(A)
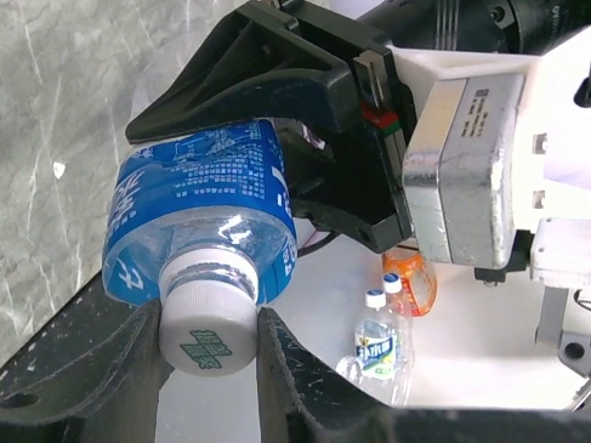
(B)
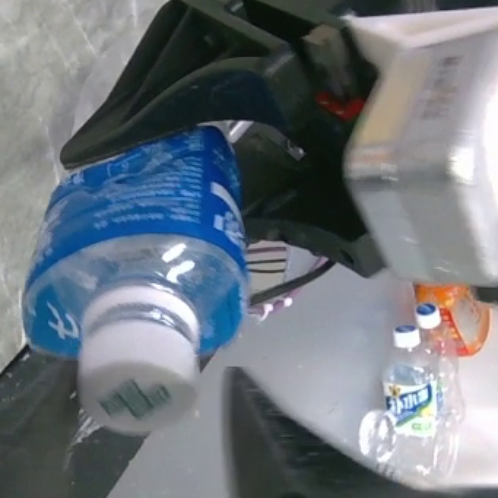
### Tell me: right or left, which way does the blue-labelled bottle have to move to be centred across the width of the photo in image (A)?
Right.

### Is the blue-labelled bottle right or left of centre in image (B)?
Left.

